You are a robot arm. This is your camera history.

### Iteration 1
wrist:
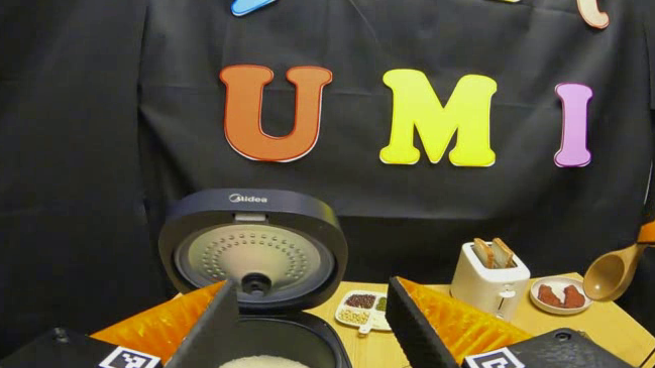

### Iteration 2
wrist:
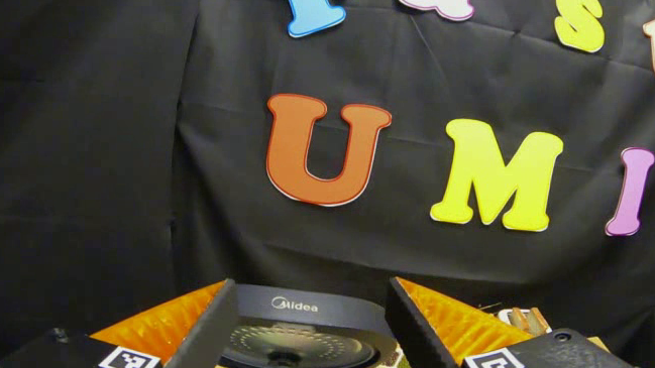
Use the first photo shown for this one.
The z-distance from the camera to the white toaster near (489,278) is 546 millimeters.
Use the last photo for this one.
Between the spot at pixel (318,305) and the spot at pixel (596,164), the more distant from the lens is the spot at pixel (596,164).
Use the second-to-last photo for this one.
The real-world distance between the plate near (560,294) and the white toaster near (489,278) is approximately 324 millimeters.
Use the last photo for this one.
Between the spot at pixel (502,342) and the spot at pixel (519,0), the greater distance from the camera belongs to the spot at pixel (519,0).
